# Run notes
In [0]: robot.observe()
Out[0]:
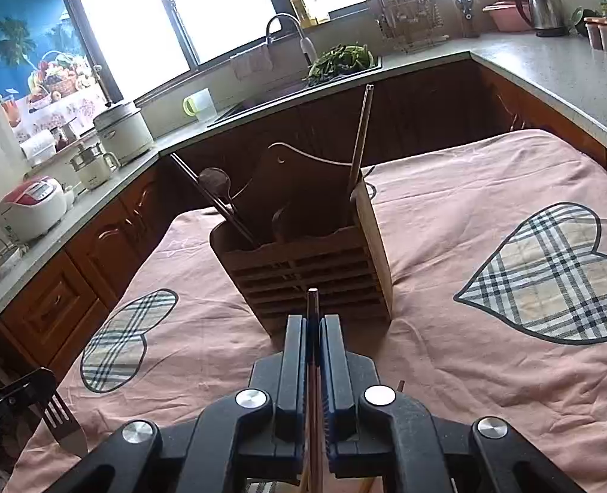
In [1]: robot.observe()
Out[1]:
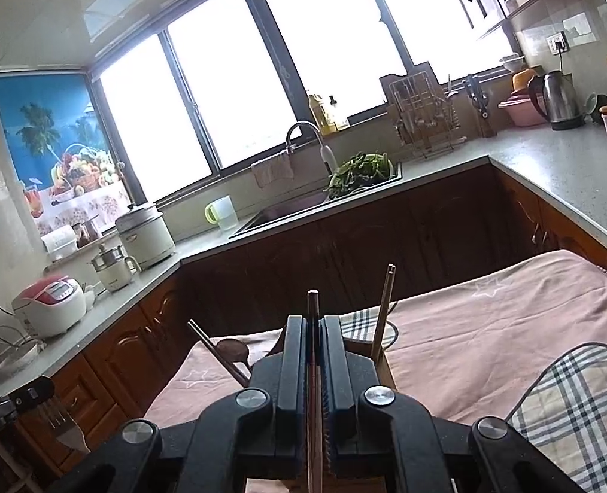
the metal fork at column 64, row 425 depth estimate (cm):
22.7
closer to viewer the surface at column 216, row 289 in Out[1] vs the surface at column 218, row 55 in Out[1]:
surface at column 216, row 289 in Out[1]
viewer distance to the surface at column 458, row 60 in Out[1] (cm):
171.8
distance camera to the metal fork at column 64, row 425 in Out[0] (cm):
20.0
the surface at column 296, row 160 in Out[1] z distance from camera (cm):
193.5
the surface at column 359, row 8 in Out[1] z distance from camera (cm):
176.4
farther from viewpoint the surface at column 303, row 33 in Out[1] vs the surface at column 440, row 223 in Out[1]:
surface at column 303, row 33 in Out[1]
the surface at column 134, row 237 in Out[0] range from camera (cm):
140.8
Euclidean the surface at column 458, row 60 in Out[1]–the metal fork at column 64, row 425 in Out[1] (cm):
216.5
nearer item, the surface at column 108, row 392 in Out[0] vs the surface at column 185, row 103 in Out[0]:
surface at column 108, row 392 in Out[0]
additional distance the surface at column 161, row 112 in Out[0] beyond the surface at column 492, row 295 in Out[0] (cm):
177.2
